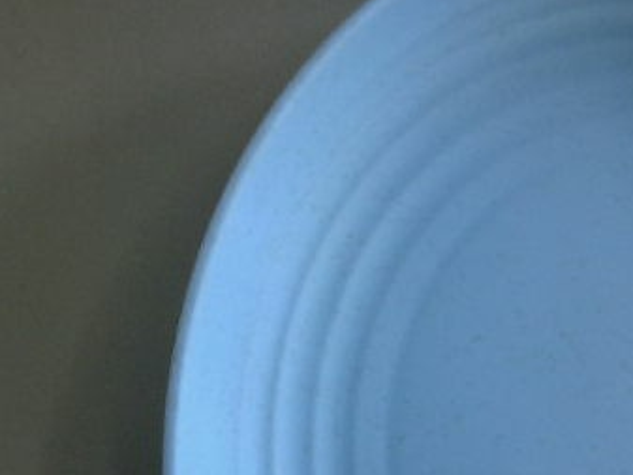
Of pixel (231, 194) and pixel (196, 248), the one with the larger depth is pixel (196, 248).
The distance from the camera to pixel (502, 81) minus the distance to pixel (233, 316) comes out to 3.1 cm.
Pixel (630, 239) is at a depth of 19.2 cm.
The camera depth at pixel (250, 380) is 15.8 cm.
Pixel (459, 312) sits 18.1 cm from the camera.
From pixel (250, 380) to pixel (233, 316) it is 1.3 cm.
The distance separating pixel (459, 312) and pixel (196, 248) is roughly 5.5 cm.
Pixel (231, 194) lies at a distance from pixel (502, 81) of about 6.8 cm.
